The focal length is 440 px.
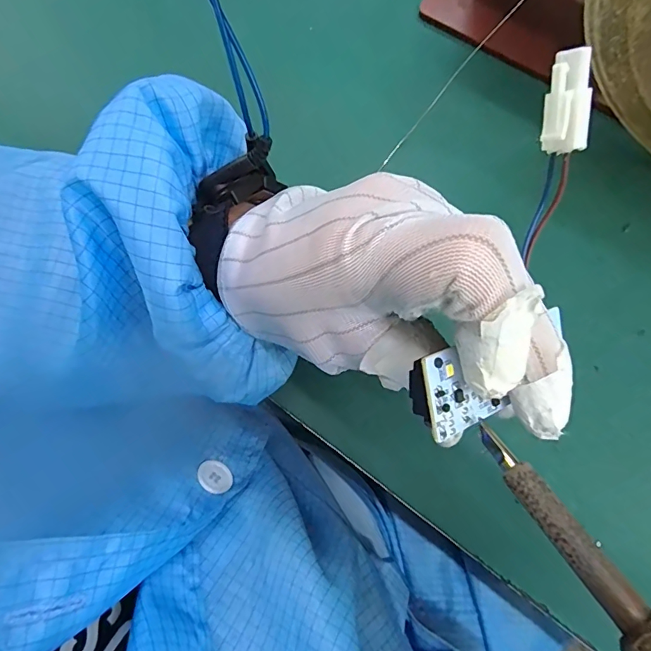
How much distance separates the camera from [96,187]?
5.36 inches

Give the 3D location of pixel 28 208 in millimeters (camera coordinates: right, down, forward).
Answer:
(-130, -51, 192)

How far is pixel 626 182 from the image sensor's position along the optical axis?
0.24 meters

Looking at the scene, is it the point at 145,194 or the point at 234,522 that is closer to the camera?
the point at 145,194

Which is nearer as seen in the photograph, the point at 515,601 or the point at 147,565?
the point at 147,565

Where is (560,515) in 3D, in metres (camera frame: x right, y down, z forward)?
(0.056, 0.045, 0.104)

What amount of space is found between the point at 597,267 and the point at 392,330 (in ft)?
0.53

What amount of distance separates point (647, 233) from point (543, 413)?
6.99 inches

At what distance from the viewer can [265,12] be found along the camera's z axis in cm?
30.3

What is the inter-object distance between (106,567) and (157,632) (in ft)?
0.11

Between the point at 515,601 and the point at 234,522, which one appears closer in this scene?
the point at 234,522

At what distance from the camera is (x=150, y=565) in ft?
0.56

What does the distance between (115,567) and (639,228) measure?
0.29 meters

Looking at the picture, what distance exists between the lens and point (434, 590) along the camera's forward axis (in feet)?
1.14

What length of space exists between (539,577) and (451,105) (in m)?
0.26

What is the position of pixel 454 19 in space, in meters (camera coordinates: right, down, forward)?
(0.078, -0.184, 0.263)

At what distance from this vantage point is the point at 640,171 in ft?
0.80

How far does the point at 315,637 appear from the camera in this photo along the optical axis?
168mm

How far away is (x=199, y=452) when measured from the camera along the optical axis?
0.24m

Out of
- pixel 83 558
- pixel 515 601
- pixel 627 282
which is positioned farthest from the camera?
pixel 515 601

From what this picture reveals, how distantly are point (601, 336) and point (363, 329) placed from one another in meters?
0.17

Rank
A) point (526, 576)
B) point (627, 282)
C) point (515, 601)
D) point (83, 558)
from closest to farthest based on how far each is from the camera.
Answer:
point (83, 558), point (526, 576), point (627, 282), point (515, 601)

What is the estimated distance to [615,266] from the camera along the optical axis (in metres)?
0.23
